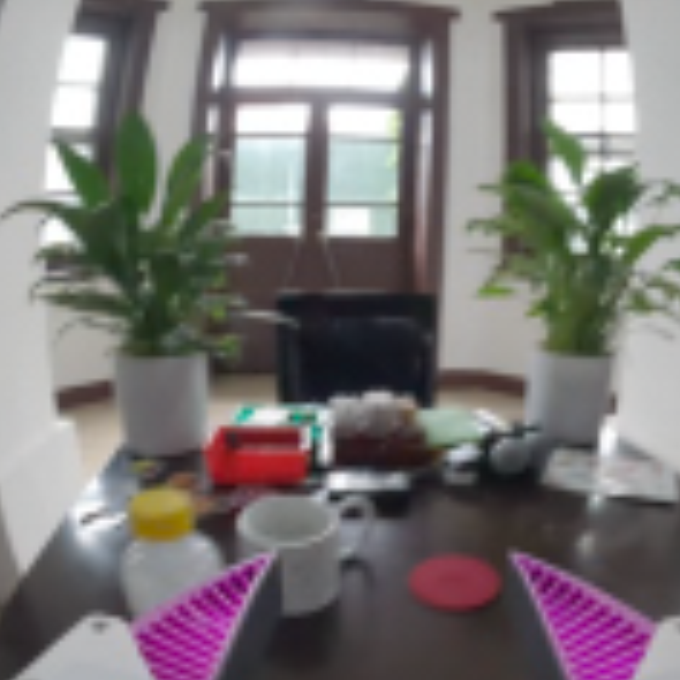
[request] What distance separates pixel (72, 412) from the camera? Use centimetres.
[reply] 312.1 centimetres.
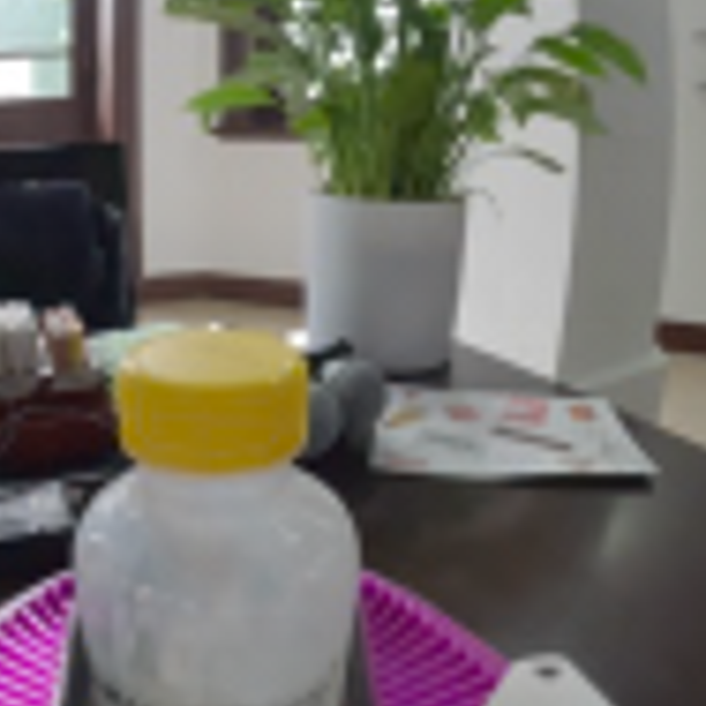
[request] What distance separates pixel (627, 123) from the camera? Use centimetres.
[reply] 123.4 centimetres.
